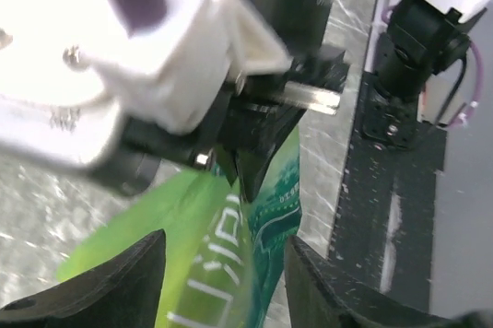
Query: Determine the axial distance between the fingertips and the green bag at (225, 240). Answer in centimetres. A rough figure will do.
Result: About 2 centimetres, forward only.
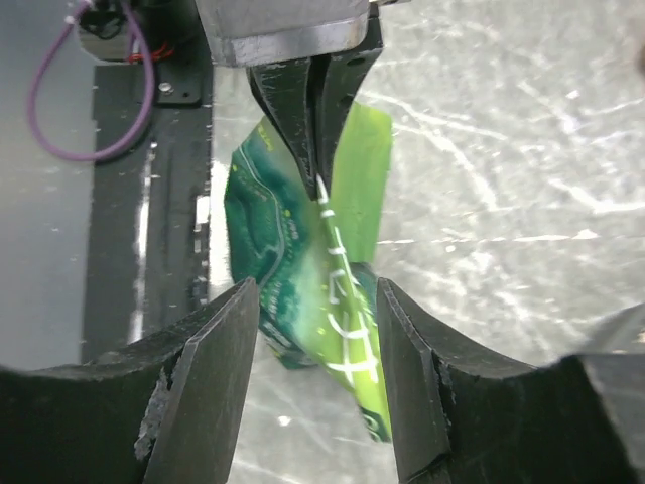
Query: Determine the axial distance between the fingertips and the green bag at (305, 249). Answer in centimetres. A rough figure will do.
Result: About 8 centimetres, forward only.
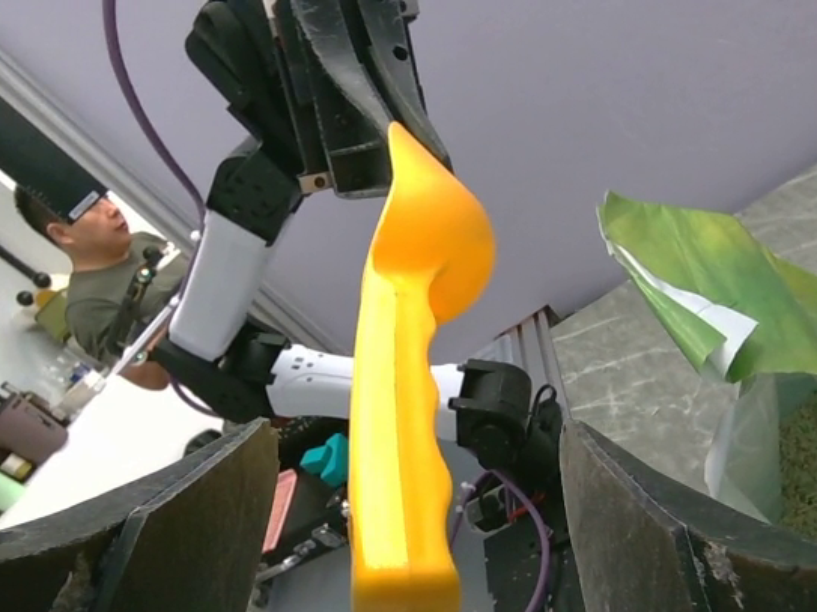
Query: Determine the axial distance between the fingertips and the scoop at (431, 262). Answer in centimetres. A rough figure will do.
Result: About 6 centimetres, forward only.
